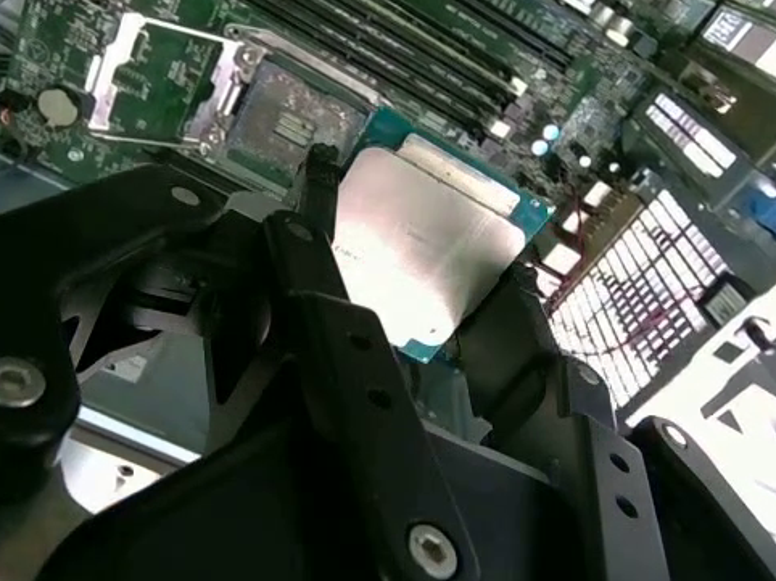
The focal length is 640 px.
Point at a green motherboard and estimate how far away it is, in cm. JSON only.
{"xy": [231, 36], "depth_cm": 31.0}
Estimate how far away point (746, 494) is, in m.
0.489
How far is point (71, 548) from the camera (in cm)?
5.7
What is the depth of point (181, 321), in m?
0.103
